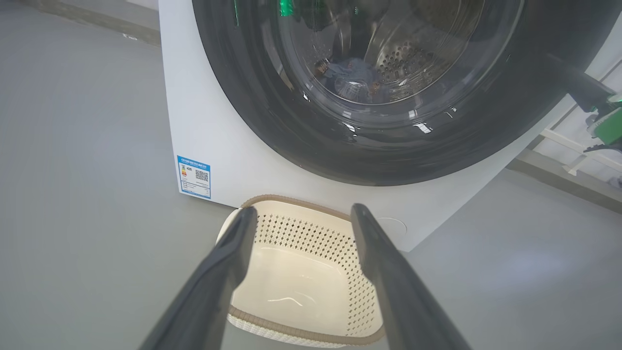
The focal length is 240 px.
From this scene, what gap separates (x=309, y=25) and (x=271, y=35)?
0.054 m

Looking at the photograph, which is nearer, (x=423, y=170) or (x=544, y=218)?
(x=423, y=170)

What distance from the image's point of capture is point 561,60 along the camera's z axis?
0.814 feet

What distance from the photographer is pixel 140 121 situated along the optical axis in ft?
2.182

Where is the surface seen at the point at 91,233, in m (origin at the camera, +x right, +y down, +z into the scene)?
(-0.411, 0.119, 0.426)

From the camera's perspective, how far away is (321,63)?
34.0 centimetres

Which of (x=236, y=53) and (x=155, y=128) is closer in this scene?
(x=236, y=53)

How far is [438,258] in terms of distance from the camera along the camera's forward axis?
2.083 ft

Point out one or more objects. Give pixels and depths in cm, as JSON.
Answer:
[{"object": "light blue clothes", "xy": [350, 73], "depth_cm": 34.6}, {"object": "washing machine", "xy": [219, 136], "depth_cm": 41.1}, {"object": "blue label", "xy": [194, 176], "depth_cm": 48.7}]

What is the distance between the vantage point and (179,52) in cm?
32.6

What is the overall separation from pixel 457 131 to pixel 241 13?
324 millimetres

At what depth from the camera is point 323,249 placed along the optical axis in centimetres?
52.6

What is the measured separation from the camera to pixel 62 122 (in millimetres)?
579

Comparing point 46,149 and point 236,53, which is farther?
point 46,149

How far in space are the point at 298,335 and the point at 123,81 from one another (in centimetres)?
91.0

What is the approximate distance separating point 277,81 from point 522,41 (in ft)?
0.989

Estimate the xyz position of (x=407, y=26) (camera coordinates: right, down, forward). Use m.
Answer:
(0.129, -0.190, 0.306)

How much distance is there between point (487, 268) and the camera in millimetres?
666
